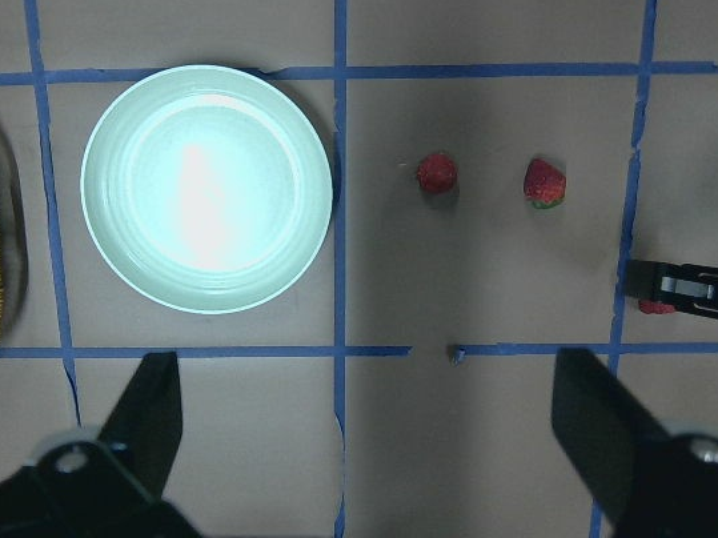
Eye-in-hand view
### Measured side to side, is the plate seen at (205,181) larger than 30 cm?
no

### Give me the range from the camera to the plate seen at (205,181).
0.500 m

